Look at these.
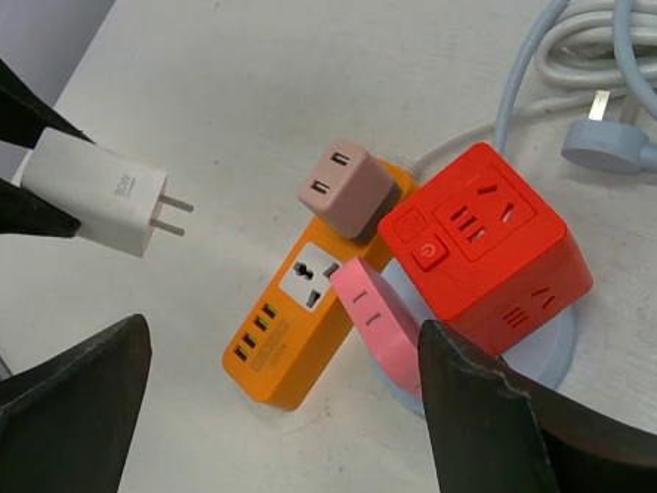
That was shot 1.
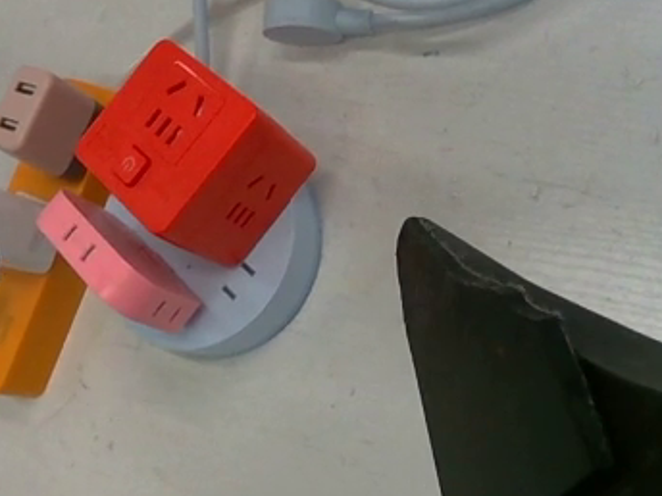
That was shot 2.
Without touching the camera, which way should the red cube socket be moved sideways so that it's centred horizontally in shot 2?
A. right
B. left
A
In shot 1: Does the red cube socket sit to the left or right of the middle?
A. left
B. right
B
